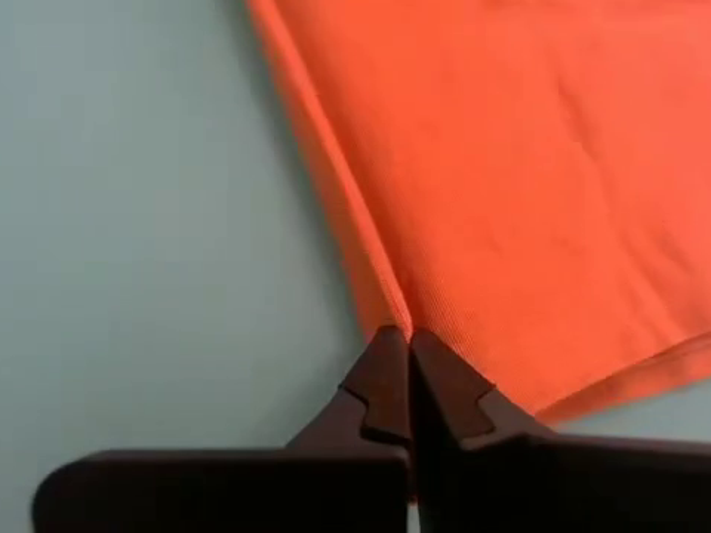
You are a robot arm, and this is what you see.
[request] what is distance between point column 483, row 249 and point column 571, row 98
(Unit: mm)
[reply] 62 mm.
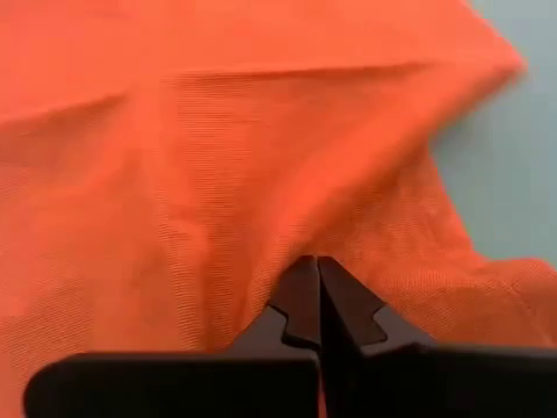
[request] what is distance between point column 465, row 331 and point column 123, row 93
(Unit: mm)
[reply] 150 mm.
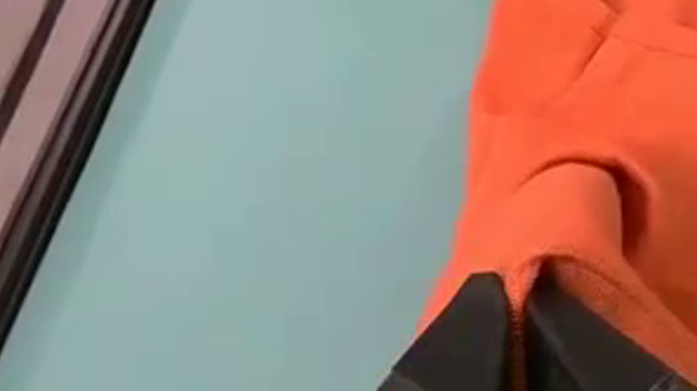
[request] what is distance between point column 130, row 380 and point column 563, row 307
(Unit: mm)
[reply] 314 mm.
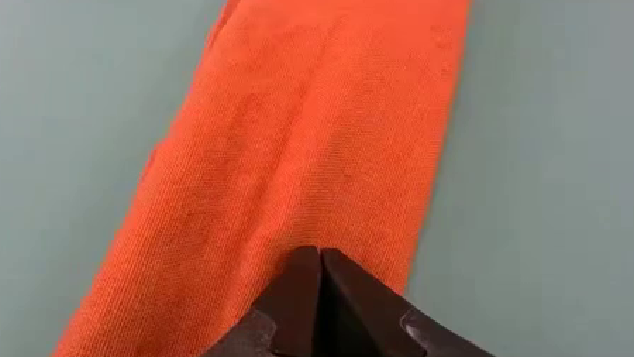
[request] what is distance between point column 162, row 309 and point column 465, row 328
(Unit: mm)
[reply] 85 mm.
